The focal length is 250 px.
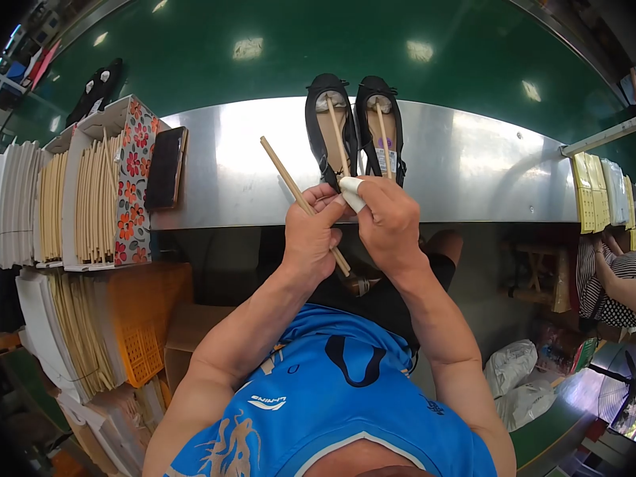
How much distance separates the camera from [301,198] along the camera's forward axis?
0.34 metres

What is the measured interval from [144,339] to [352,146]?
3.106 feet

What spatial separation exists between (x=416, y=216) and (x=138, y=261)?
1.477 ft

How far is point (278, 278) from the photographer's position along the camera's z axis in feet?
1.01

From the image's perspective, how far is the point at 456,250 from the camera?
0.64 m

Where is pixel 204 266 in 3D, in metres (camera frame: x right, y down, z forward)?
(-0.594, 0.147, 1.186)

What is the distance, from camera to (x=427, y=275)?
30.6 cm

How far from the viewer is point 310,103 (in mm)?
372

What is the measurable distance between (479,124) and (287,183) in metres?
0.44

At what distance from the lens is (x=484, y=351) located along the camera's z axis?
3.725 ft

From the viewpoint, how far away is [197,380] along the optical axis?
24.6cm

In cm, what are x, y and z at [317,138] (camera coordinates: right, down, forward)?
(-0.2, -15.9, 36.7)

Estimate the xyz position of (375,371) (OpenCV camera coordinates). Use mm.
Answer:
(84, 202, 324)

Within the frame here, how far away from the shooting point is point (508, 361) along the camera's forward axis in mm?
934

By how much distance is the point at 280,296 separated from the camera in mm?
306
